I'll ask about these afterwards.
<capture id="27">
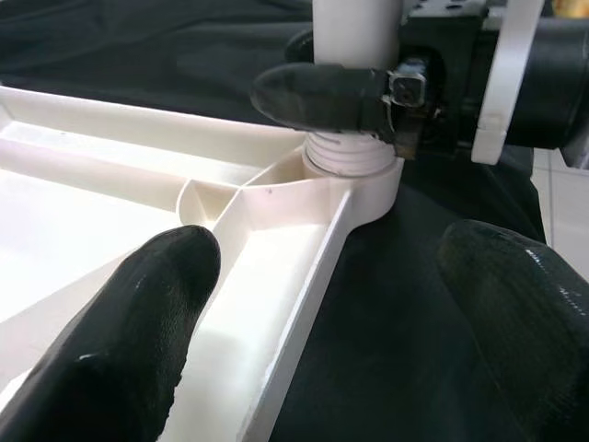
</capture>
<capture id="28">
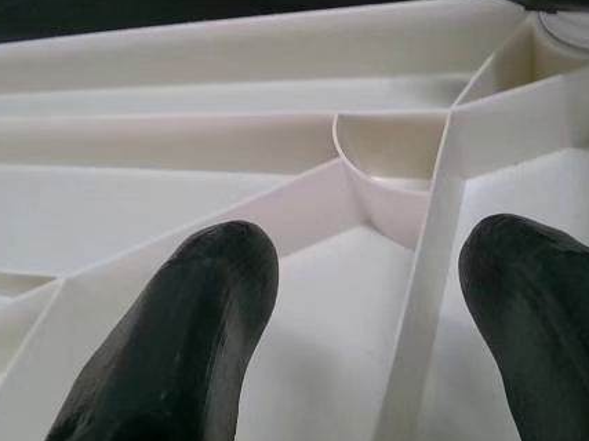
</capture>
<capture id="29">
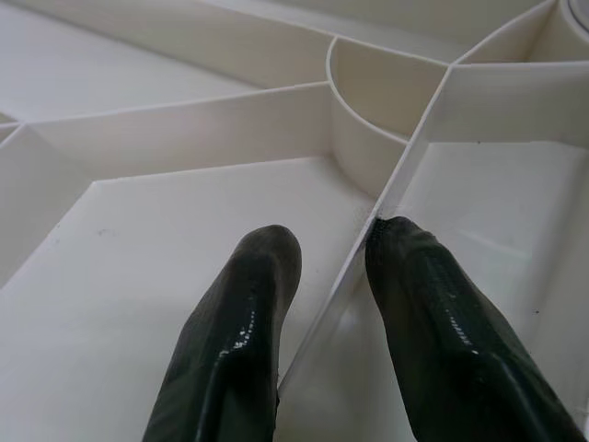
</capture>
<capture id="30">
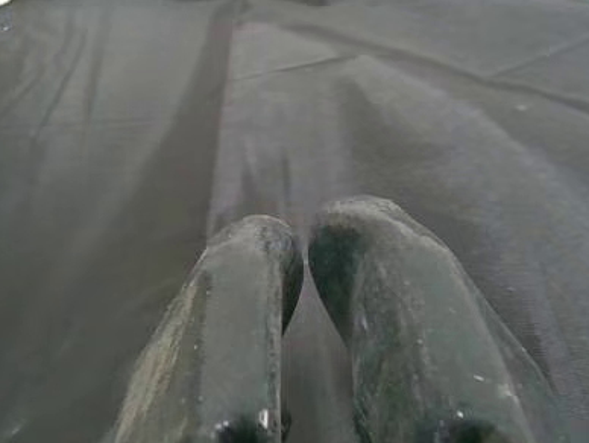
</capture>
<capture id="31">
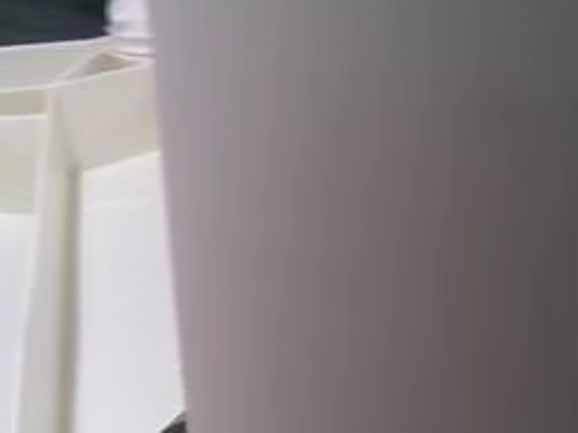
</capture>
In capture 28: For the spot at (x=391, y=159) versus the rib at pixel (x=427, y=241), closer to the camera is the rib at pixel (x=427, y=241).
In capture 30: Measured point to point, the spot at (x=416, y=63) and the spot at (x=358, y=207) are 19.0 cm apart.
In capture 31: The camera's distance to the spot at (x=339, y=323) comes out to 5.2 cm.
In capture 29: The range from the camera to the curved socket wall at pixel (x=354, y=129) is 12.3 cm.
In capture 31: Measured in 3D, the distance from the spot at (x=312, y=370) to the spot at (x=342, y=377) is 0.2 cm.
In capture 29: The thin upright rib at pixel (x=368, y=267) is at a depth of 9.1 cm.
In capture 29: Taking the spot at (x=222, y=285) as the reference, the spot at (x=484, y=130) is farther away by 5.6 cm.
